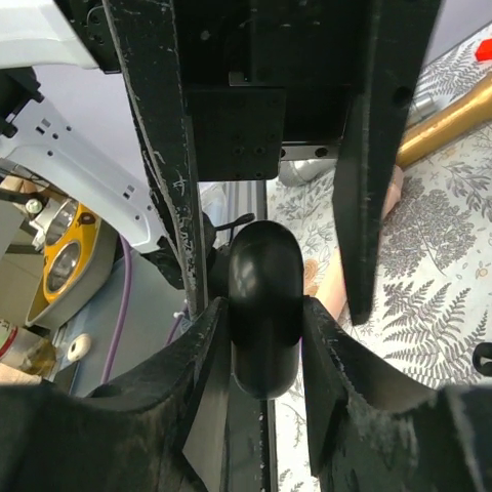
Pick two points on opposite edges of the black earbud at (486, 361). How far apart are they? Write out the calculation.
True size ≈ 2.5 cm
Opposite edges: (486, 342), (486, 375)
Size in pixels = 375 - 342 = 33 px
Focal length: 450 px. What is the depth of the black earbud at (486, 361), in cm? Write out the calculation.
Distance = focal length * true size / size in pixels = 450 * 2.5 / 33 = 34.1 cm
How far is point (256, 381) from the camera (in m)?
0.148
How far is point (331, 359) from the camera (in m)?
0.089
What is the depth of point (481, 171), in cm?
46.5
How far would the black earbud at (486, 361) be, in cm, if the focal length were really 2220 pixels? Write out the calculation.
Distance = focal length * true size / size in pixels = 2220 * 2.5 / 33 = 168.2 cm
